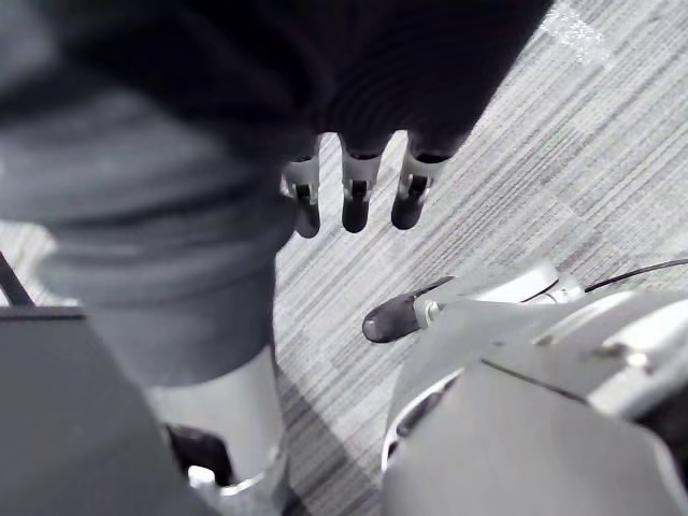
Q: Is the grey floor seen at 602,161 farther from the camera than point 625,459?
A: yes
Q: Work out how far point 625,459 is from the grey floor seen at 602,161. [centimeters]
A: Close to 63.1 centimeters.
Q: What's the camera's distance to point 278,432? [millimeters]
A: It's 74 millimeters away.
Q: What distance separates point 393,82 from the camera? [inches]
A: 2.6 inches.
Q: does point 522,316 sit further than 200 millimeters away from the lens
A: no
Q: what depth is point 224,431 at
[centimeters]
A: The camera is 6.2 centimeters from point 224,431.
